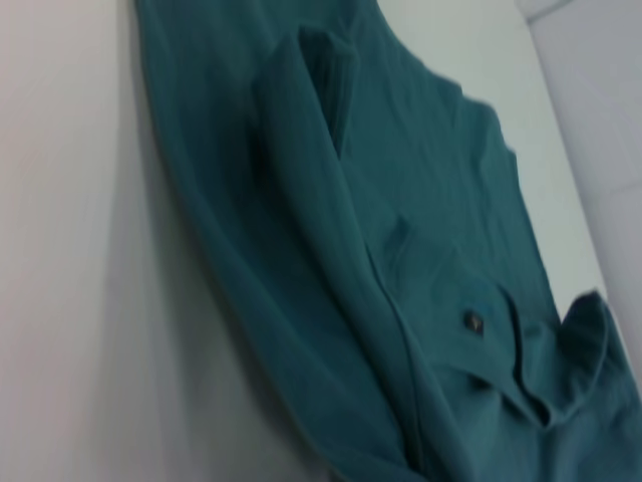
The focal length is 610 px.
How far does the spot at pixel [199, 313] lie from the point of view of this shot?
A: 41.0 cm B: 12.5 cm C: 22.6 cm
C: 22.6 cm
Can you estimate how far the spot at pixel [634, 51] is from the spot at pixel [55, 438]?
A: 109.3 cm B: 63.4 cm
A: 109.3 cm
How far does the camera sit from the spot at pixel [193, 339]?
A: 47.7 cm B: 103.6 cm C: 10.1 cm D: 21.9 cm
D: 21.9 cm
Depth estimate for the spot at pixel [118, 141], please.
A: 131.0 cm B: 22.3 cm C: 72.6 cm D: 40.2 cm
B: 22.3 cm
Range to the spot at pixel [55, 438]?
A: 32.5 cm B: 8.6 cm C: 16.7 cm
C: 16.7 cm
